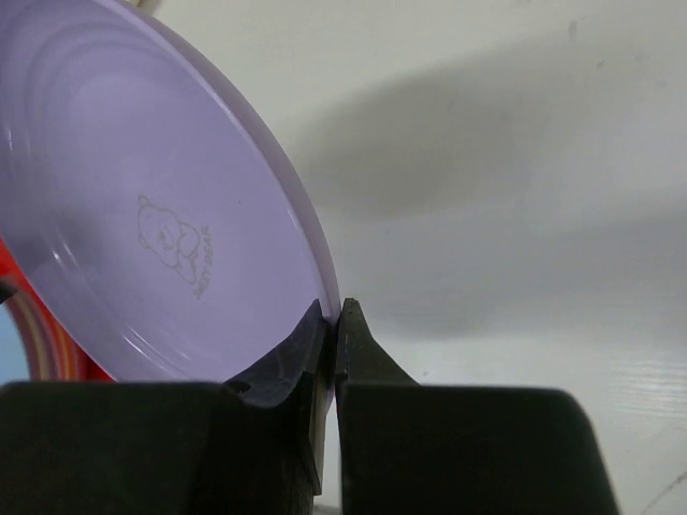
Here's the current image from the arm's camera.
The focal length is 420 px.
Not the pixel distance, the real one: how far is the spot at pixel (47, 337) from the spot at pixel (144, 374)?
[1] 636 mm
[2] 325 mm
2
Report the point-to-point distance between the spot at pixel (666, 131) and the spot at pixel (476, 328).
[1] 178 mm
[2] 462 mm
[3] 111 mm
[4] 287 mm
1
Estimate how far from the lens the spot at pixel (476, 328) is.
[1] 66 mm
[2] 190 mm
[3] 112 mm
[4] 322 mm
4
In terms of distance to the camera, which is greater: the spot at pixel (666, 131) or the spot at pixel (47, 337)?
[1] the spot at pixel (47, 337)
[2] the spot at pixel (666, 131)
1
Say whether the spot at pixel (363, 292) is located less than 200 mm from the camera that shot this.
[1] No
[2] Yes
1
